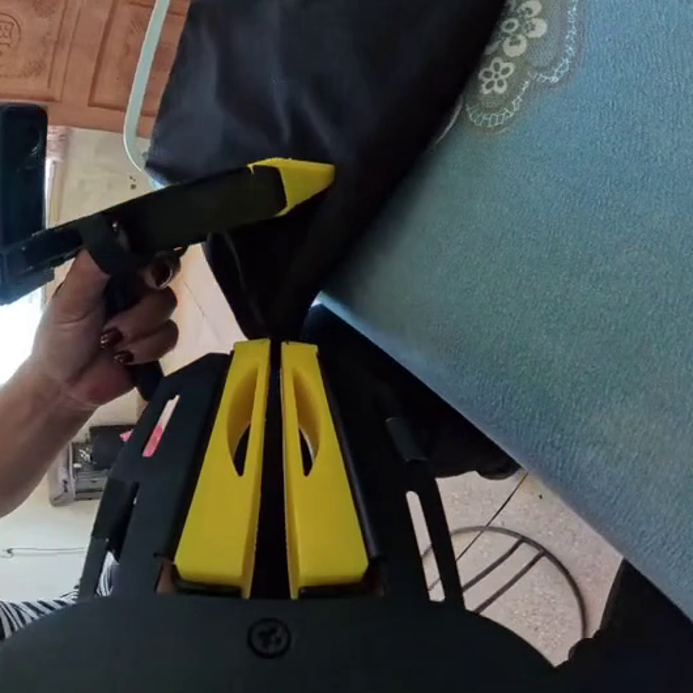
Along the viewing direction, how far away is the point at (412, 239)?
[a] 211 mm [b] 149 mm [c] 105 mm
b
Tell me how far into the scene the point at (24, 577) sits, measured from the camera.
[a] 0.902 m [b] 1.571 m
b
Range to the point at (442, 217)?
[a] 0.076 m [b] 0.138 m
b
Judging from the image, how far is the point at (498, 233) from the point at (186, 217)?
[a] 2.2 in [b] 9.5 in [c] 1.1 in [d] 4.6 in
d
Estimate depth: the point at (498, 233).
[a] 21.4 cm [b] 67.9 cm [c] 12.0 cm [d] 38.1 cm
c
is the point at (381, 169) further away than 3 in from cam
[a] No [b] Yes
b
